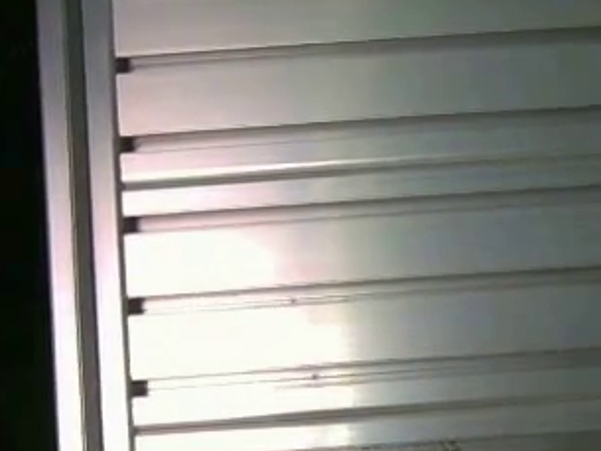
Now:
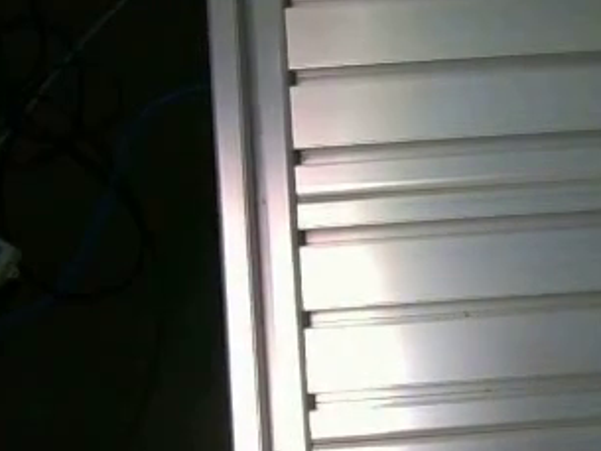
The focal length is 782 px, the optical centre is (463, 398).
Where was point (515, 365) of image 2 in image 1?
[339, 352]
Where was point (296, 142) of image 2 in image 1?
[123, 130]
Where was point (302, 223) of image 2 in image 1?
[128, 210]
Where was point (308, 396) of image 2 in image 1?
[133, 383]
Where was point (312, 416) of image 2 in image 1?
[136, 403]
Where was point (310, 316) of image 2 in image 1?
[137, 303]
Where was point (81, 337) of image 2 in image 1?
[26, 333]
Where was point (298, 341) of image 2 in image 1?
[122, 329]
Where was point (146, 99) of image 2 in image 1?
hidden
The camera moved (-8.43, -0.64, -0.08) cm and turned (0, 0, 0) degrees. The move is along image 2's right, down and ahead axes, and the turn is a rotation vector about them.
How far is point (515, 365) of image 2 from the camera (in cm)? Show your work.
Match in image 1: (339, 352)
Lens distortion: small
With the camera's turn undone = (339, 352) rotated by (0, 0, 0) degrees = (339, 352)
Shift in x = 339 − 515 = -176 px
Pixels from centre = 339 − 463 = -124 px
Depth = (focal length × move right − pixels from centre × move ahead) / shift = (782 × (-8.43) − (-124) × (-0.08)) / (-176) = (-6592.26 − 9.92) / (-176) = -6602.18 / (-176) = 37.5 cm
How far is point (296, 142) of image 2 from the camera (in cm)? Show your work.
Match in image 1: (123, 130)
Lens distortion: small
With the camera's turn undone = (123, 130) rotated by (0, 0, 0) degrees = (123, 130)
Shift in x = 123 − 296 = -173 px
Pixels from centre = 123 − 463 = -340 px
Depth = (focal length × move right − pixels from centre × move ahead) / shift = (782 × (-8.43) − (-340) × (-0.08)) / (-173) = (-6592.26 − 27.2) / (-173) = -6619.46 / (-173) = 38.3 cm
